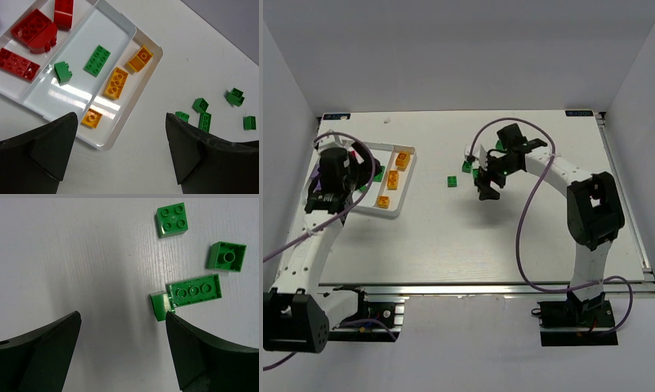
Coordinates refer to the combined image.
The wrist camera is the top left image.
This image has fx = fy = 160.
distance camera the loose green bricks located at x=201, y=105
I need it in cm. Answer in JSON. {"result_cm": 44.4}
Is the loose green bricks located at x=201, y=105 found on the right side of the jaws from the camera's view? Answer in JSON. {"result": true}
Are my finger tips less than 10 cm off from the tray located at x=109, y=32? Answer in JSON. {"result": false}
